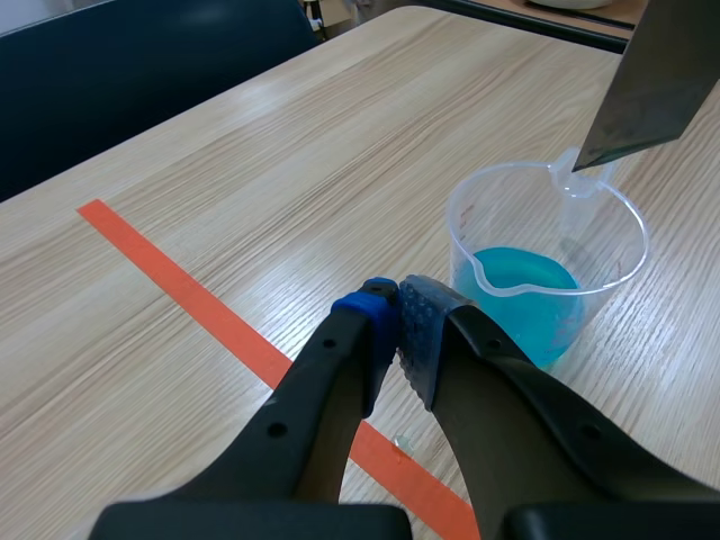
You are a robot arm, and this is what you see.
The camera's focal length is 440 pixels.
Question: Let me know the depth of the metal plate at (658, 79). Reply in plain English.
Answer: I'd say 12.6cm.

Question: depth from camera for the spot at pixel (254, 147)
Reply in plain English.
Answer: The depth is 42.1cm.

Question: Depth of the spot at pixel (214, 447) from the viewer? Reply in plain English.
Answer: Roughly 23.4cm from the viewpoint.

Question: Is the spot at pixel (129, 227) less than 15cm out from the lens?
Answer: No

Question: Estimate the distance that separates the spot at pixel (129, 227) and the metal plate at (658, 79). Reply in plain English.
Answer: roughly 35.4cm

Question: Tell me whether the spot at pixel (320, 282) is closer to the camera than the spot at pixel (591, 260).
Answer: No

